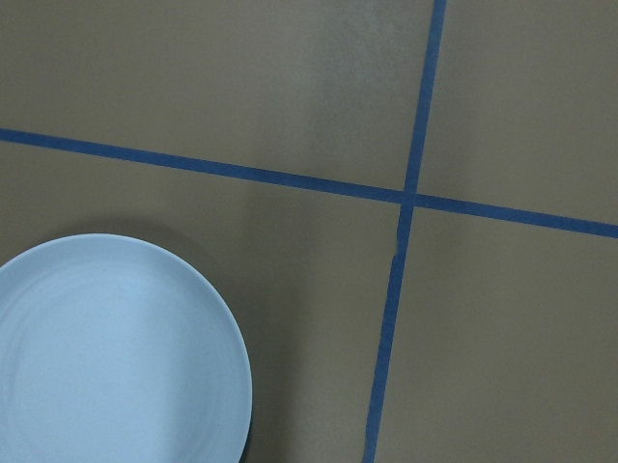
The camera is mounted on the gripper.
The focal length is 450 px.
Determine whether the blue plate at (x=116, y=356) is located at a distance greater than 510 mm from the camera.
No.
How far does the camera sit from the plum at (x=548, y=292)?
Not found.
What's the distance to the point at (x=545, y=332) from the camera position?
343 mm.
